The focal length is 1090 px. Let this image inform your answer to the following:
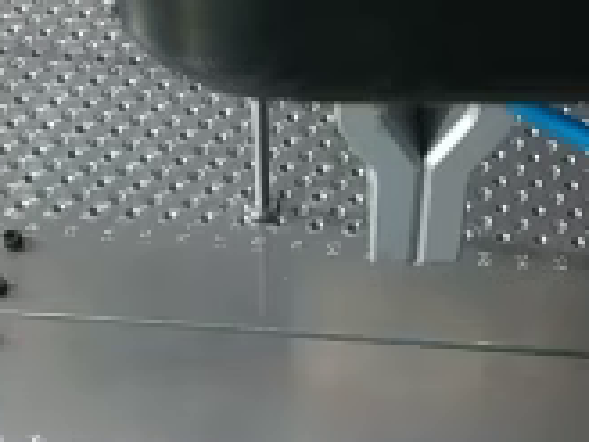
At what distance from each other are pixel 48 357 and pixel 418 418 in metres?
0.179

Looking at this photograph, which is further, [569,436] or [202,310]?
[202,310]

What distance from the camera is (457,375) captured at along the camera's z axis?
529 millimetres

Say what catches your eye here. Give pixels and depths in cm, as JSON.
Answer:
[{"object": "thin post", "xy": [260, 159], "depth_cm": 56.0}]

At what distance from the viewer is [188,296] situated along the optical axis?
0.556 m

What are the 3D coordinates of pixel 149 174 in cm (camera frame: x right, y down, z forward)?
(-8.1, -2.6, 60.8)

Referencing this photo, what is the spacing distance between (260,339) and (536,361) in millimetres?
136

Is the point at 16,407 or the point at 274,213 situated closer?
the point at 16,407

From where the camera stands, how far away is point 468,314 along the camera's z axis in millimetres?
552

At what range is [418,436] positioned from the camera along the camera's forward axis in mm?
508

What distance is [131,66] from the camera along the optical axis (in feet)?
2.175

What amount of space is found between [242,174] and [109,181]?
73 mm

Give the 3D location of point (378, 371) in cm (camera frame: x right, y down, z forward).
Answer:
(4.1, 7.3, 53.0)

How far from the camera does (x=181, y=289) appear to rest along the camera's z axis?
22.04 inches

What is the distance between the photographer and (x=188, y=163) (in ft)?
2.014

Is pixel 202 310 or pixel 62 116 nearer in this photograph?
pixel 202 310

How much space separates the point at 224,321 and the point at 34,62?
22.5 centimetres

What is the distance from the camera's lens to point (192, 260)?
572 mm
